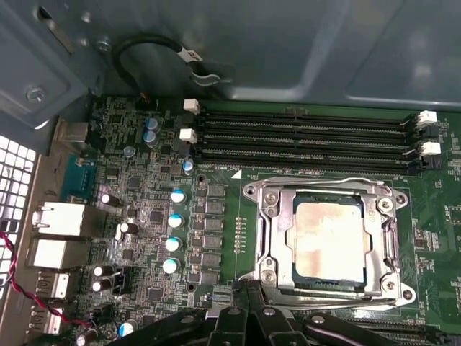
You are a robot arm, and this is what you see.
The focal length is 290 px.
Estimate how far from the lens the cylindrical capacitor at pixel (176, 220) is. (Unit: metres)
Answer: 0.169 metres
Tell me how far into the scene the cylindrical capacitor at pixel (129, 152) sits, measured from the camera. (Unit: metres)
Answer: 0.188 metres
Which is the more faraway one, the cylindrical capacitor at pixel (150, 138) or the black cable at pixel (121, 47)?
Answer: the cylindrical capacitor
